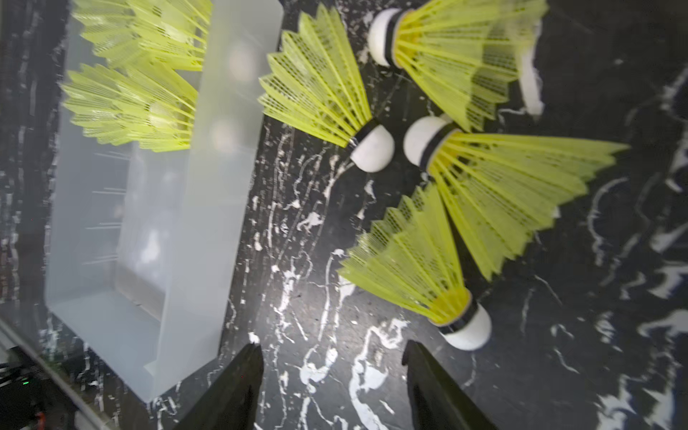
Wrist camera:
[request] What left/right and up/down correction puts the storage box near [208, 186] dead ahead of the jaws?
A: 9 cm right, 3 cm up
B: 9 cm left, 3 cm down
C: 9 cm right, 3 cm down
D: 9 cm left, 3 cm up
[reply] D
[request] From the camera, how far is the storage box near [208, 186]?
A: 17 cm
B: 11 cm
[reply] A
